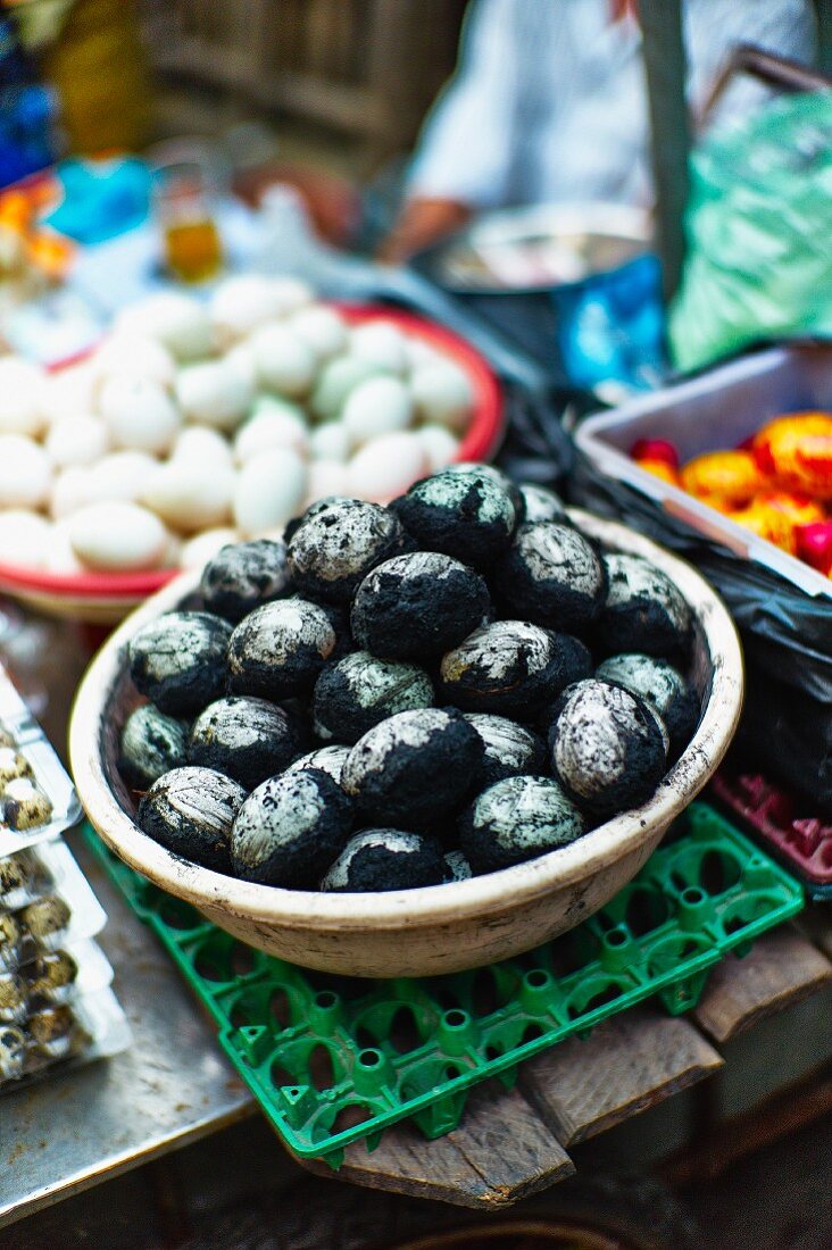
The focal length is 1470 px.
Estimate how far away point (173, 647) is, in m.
0.713
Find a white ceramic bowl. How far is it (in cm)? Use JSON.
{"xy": [431, 908], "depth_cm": 59.6}
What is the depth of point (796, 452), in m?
0.846
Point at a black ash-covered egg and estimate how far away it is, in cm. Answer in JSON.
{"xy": [512, 669], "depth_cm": 65.9}
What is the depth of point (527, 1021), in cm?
67.8
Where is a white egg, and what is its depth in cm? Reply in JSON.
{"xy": [118, 538], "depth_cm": 87.1}
